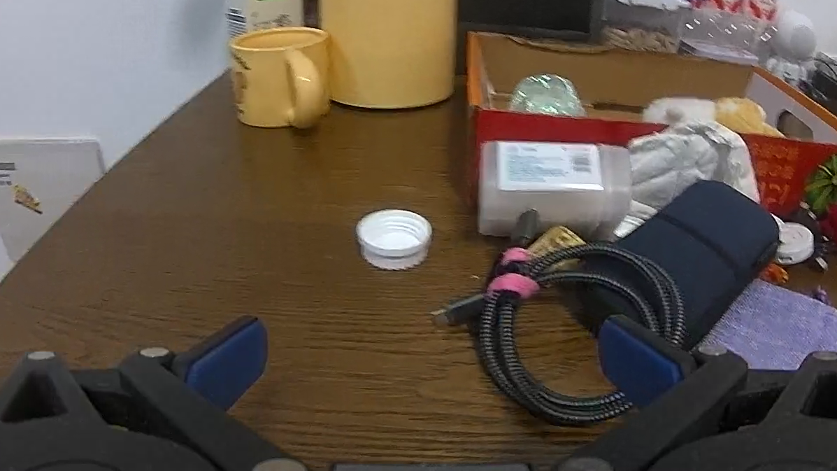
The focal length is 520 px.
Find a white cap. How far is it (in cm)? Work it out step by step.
Position in the image: (393, 240)
Edges: (357, 239), (430, 239)
Size in the image = 430 − 357 = 73 px
Physical size ≈ 4.0 cm
Distance from the camera = focal length × physical size ÷ size in the image = 520 × 4.0 ÷ 73 = 28.5 cm
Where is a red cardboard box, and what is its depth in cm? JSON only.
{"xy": [820, 161], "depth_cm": 30.9}
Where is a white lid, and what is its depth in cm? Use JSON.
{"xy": [796, 240], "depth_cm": 28.0}
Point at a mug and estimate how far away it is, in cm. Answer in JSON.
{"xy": [280, 66], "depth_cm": 43.6}
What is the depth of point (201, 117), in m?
0.492
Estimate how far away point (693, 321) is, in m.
0.215
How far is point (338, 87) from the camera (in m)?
0.508
